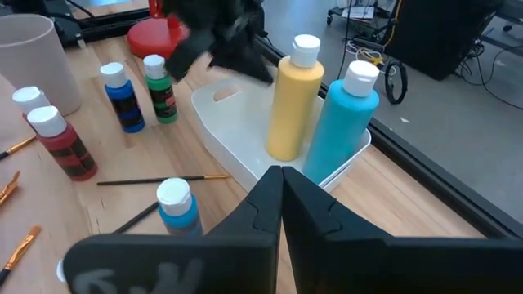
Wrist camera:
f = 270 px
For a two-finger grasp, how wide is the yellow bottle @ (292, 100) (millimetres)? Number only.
45
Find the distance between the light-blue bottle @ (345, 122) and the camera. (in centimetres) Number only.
25.9
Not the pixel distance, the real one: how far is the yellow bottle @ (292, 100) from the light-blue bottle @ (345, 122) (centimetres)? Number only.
6.5
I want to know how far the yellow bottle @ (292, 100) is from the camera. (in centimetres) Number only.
29.2
